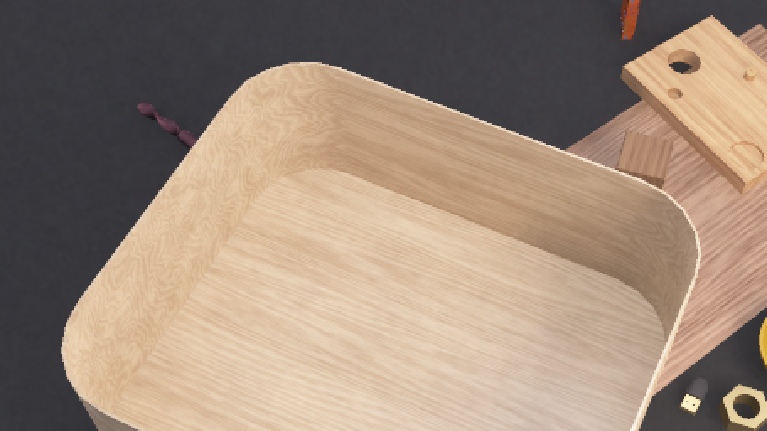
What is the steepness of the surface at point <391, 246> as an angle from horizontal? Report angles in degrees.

0

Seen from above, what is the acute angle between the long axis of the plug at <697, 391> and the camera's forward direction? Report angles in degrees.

34

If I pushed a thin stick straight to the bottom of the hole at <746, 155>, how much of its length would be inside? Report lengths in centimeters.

0.4

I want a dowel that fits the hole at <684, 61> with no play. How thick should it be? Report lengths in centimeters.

3.1

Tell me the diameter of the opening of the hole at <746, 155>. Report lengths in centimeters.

3.1

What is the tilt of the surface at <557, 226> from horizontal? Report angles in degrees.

90

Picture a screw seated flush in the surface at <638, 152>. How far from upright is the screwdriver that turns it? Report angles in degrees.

0

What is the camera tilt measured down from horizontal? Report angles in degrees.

56

